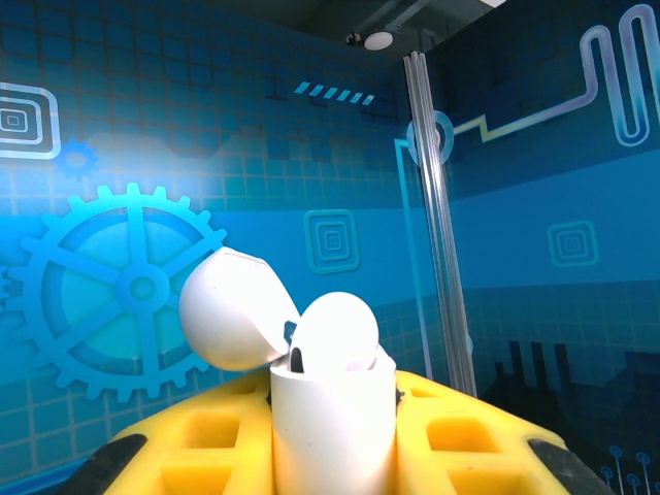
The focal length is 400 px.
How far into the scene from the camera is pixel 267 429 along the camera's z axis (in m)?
0.069

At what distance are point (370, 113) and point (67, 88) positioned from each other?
0.534m

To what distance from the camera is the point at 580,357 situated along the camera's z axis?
682 millimetres

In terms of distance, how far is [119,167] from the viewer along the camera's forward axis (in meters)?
0.544

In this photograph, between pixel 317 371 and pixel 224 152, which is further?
pixel 224 152

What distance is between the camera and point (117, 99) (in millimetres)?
553

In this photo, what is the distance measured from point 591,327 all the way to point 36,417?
0.805m

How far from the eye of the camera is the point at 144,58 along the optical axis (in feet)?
1.912

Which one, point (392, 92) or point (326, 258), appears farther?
point (392, 92)

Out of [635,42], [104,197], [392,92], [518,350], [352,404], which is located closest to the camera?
[352,404]

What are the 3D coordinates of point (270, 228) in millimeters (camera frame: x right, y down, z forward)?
(-98, -31, 666)

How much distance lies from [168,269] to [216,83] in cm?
30.8

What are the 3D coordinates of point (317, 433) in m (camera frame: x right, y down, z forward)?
(-0.002, 0.030, 0.065)

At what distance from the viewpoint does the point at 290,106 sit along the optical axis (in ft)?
2.359

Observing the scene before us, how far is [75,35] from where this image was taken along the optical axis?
53.5cm

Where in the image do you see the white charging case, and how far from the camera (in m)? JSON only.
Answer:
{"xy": [332, 428], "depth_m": 0.061}

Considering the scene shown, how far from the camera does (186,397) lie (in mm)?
556
